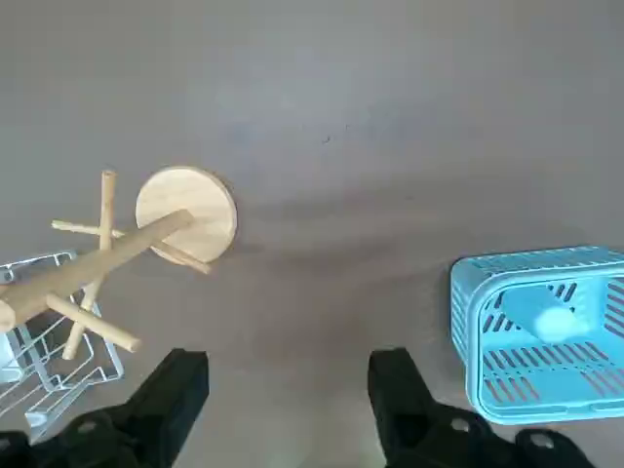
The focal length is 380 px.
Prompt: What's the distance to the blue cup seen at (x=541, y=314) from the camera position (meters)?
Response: around 0.509 meters

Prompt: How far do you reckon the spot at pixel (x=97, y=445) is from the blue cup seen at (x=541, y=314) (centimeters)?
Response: around 55.8 centimeters

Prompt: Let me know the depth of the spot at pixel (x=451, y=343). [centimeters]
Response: around 61.0 centimeters

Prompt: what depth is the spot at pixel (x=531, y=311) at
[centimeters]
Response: around 52.7 centimeters

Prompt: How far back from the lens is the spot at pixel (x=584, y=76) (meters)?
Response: around 0.506 meters

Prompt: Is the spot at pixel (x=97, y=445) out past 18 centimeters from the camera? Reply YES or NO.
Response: NO

